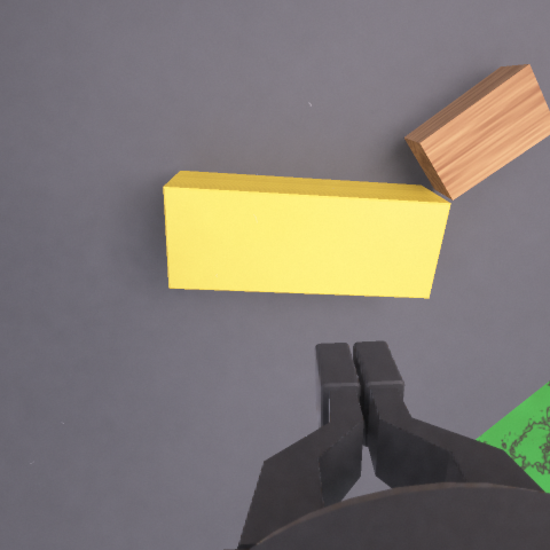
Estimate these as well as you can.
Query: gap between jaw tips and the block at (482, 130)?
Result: about 17.3 cm
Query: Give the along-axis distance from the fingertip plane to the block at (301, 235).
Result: about 11.8 cm
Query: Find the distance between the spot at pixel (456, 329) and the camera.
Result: about 30.2 cm
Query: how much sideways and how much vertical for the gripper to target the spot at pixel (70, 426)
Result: left by 18.1 cm / down by 17.0 cm
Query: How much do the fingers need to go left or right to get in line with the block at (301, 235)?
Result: left by 0.6 cm
